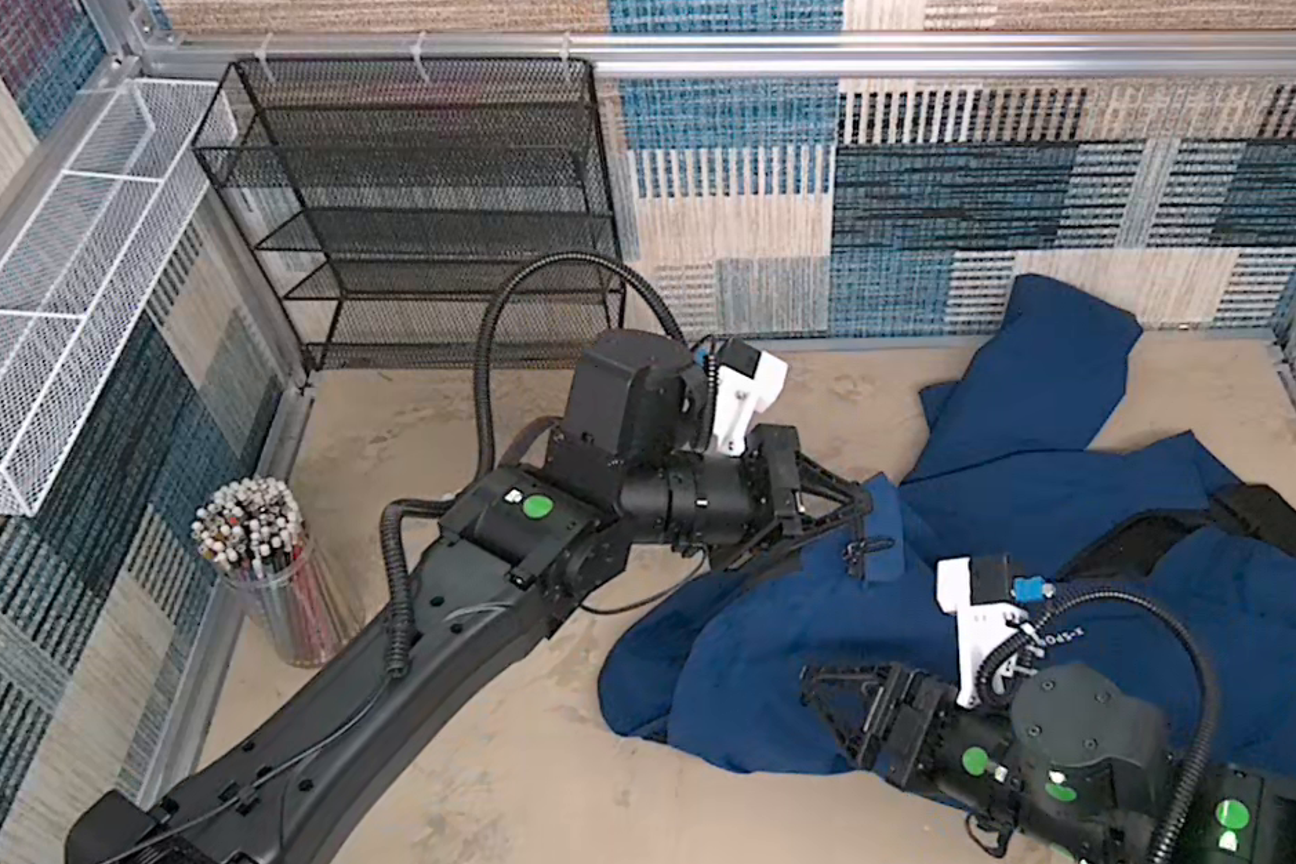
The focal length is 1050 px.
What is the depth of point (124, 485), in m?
0.938
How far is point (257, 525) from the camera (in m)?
0.847
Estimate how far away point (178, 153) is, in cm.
85.3
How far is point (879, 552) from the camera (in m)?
0.691
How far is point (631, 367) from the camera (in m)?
0.565
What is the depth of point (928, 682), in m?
0.596
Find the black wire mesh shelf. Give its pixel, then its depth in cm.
(402, 211), 111.9 cm
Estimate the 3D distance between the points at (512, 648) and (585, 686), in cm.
44.4
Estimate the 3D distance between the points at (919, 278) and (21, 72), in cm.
85.7
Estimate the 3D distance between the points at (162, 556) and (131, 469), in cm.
9.5
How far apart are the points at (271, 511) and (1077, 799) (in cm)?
66.6
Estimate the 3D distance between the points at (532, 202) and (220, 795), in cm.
79.3
